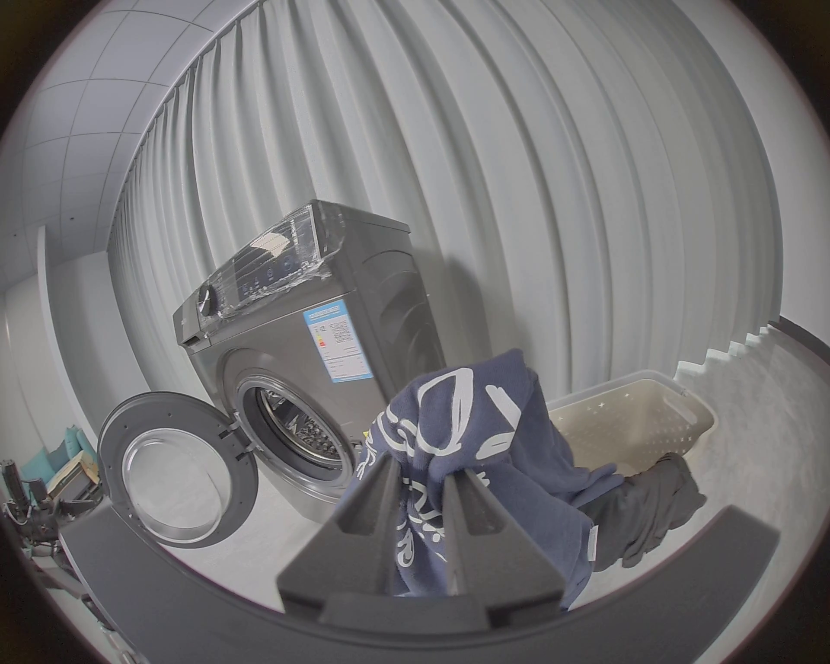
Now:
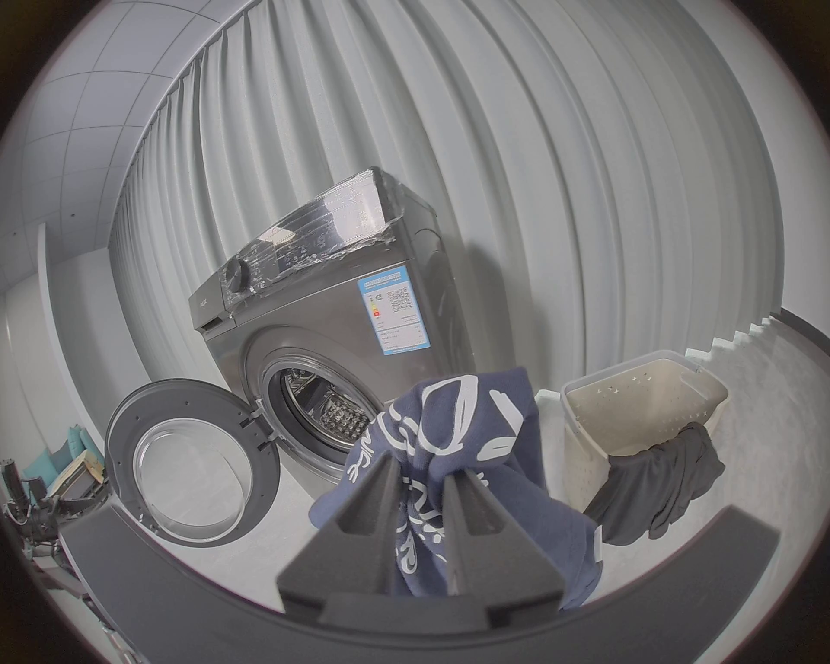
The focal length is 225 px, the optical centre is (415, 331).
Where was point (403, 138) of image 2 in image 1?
[381, 152]
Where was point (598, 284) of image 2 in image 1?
[583, 298]
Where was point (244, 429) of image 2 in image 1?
[222, 440]
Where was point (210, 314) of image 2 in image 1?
[189, 332]
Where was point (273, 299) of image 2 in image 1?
[239, 323]
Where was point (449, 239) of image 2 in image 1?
[425, 254]
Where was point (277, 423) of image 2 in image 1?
[253, 436]
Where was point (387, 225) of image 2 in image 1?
[322, 260]
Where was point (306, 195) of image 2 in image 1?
[285, 210]
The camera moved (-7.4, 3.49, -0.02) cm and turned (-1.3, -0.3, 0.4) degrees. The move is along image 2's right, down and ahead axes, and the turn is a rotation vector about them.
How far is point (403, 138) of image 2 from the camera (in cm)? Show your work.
Match in image 1: (381, 152)
Lens distortion: too large to triangulate
Depth by eye: about 61.4 cm
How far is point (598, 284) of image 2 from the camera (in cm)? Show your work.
Match in image 1: (583, 298)
Lens distortion: too large to triangulate
Depth by eye: about 67.9 cm
